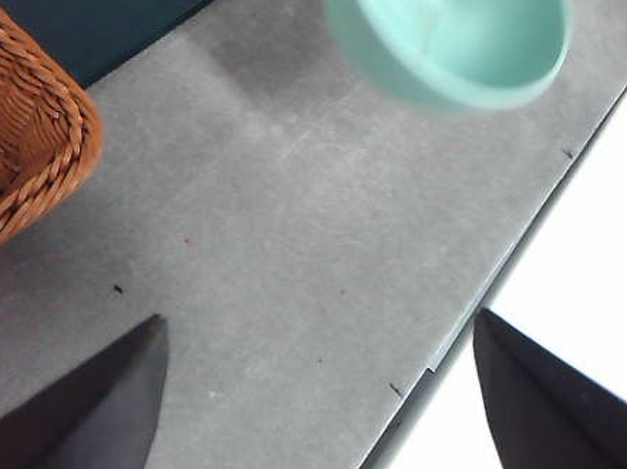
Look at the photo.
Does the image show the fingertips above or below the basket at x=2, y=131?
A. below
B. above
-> A
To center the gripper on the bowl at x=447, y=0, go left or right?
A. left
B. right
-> B
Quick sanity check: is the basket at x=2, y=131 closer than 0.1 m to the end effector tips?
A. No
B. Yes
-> A
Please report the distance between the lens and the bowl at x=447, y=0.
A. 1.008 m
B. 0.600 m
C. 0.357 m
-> C
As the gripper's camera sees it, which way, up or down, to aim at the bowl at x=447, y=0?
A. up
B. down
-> A
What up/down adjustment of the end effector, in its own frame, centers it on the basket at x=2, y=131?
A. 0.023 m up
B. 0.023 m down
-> B
